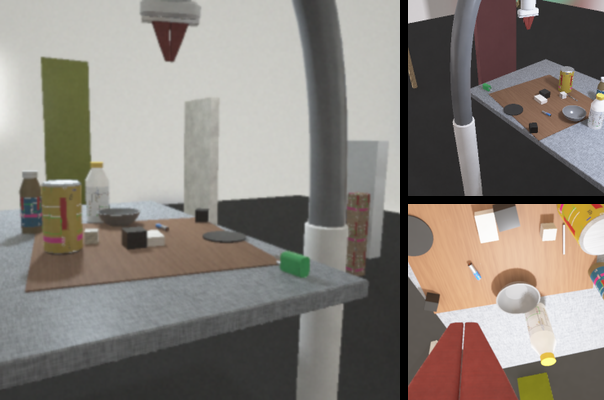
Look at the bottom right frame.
Q1. Which way is the block near x=506, y=215 from the gripper, left or right?
A1. Relative to my fingers, the block near x=506, y=215 is on my right.

Q2. Would you say the bowl is left or right of the gripper?
A2. Relative to the end effector, the bowl falls on the right.

Q3. Which is the shorter reach from the fingertips, the battery or the can?
A3. Of the two candidates, the battery and the can, the one nearest the TCP is the can.

